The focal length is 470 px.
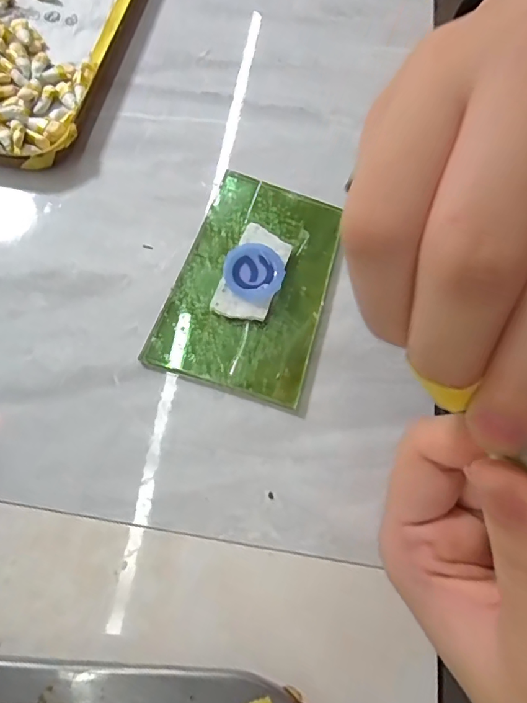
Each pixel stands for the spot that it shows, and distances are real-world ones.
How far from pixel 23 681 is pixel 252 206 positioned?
196 mm

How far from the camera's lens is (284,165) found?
237 mm

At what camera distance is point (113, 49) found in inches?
9.78

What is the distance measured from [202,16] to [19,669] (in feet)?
1.047

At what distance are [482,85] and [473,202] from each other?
23 mm

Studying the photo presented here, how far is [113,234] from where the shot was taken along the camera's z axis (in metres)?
0.219

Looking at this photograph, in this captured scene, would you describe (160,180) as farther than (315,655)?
Yes

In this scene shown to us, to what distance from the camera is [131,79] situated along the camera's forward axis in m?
0.247

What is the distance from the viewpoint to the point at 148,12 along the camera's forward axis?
261mm

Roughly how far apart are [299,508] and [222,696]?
0.062 metres

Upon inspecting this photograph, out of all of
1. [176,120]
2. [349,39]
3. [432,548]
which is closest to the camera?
[432,548]

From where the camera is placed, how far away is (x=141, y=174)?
0.230 meters

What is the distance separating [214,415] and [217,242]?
8.0 cm

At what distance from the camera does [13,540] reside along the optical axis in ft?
0.595

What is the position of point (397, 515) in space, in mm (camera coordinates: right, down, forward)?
(41, 50, 154)

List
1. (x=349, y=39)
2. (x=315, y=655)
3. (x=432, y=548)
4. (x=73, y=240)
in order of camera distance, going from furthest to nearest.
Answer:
(x=349, y=39) → (x=73, y=240) → (x=315, y=655) → (x=432, y=548)

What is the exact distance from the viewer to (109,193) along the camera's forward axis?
226mm

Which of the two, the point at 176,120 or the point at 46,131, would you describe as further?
the point at 176,120

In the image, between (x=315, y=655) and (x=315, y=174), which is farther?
(x=315, y=174)

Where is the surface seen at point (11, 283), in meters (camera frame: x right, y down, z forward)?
(-0.116, -0.032, 0.209)

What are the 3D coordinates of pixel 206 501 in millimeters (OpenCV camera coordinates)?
(-22, 57, 190)

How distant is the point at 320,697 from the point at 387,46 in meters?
0.319

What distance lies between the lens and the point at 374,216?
0.085m
